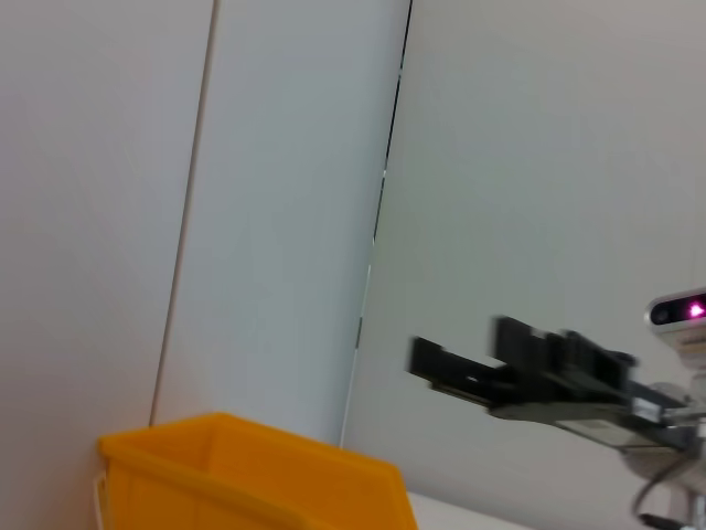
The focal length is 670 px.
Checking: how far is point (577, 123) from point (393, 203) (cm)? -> about 24.6 cm
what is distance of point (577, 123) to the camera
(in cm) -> about 80.3 cm
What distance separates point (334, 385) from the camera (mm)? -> about 877 mm
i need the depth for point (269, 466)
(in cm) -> about 58.0 cm
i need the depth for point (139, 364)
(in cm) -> about 52.2 cm
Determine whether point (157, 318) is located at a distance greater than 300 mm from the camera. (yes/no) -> yes
